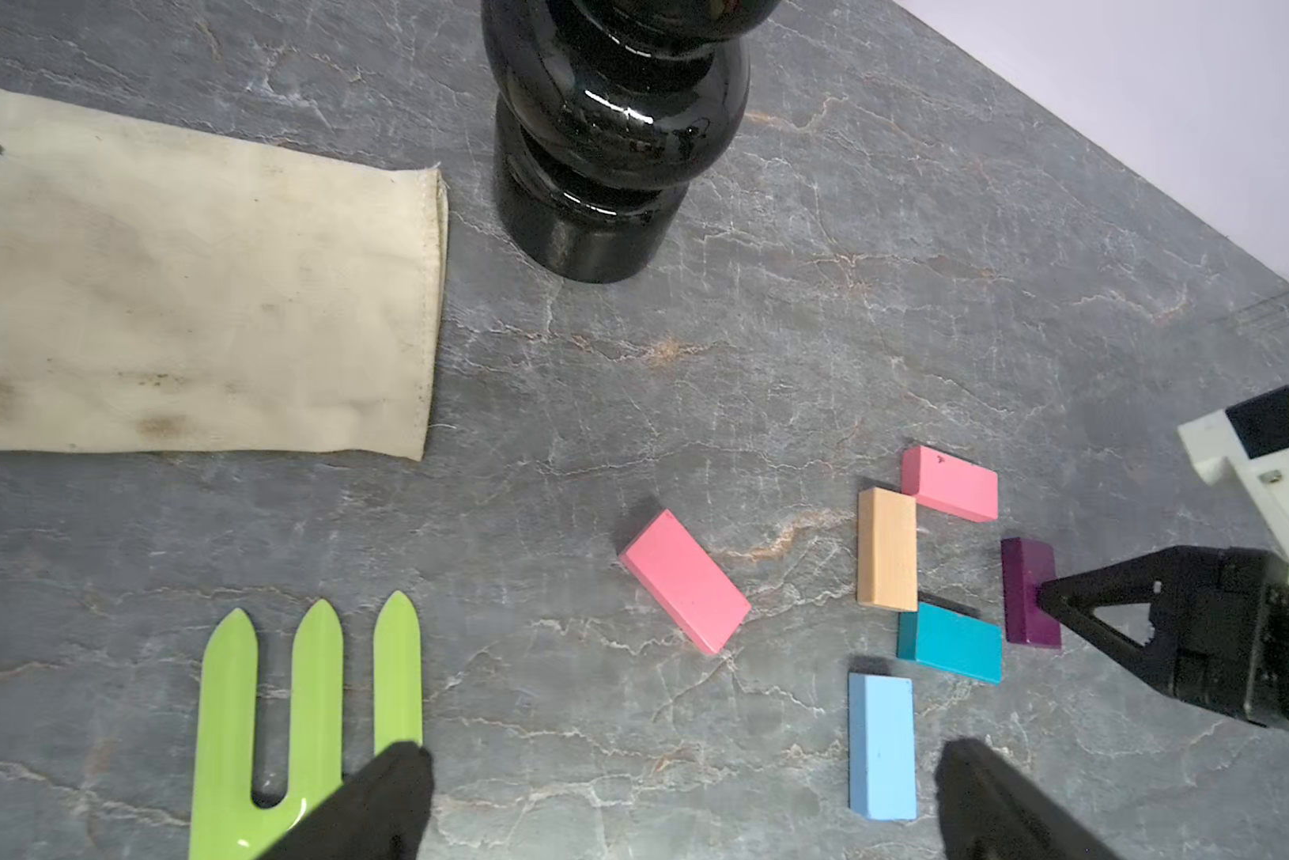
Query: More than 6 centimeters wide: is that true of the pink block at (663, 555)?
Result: Nope.
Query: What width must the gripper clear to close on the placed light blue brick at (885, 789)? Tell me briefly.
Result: My estimate is 3.3 centimeters.
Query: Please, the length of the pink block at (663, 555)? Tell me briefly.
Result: Somewhere around 6.1 centimeters.
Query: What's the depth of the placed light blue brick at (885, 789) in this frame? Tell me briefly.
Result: The camera is 25.5 centimeters from the placed light blue brick at (885, 789).
